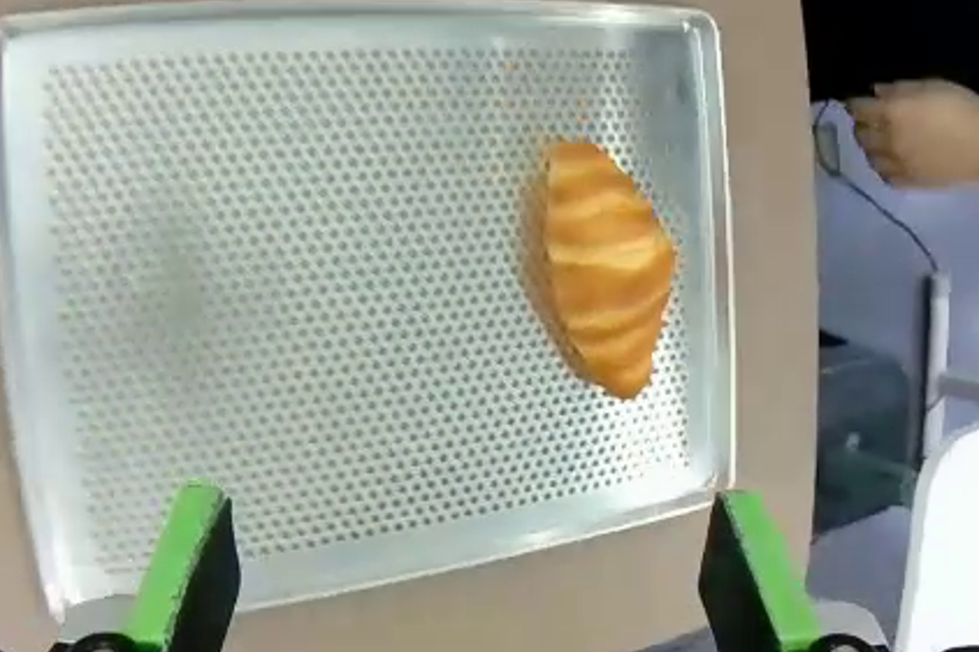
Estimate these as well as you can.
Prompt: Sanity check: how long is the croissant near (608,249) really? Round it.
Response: 5 inches.

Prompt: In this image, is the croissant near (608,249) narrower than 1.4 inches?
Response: No.

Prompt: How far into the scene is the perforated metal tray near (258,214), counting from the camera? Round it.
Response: 16 inches.

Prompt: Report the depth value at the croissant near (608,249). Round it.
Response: 17 inches.

